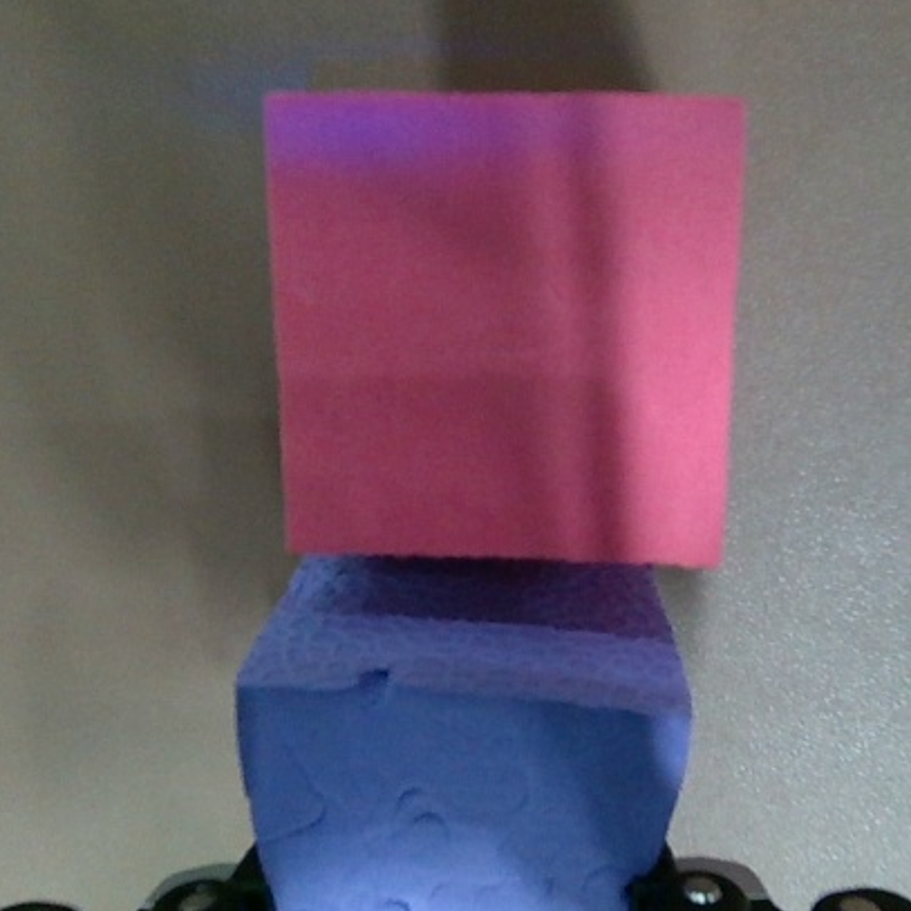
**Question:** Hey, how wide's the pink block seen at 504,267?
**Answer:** 0.057 m

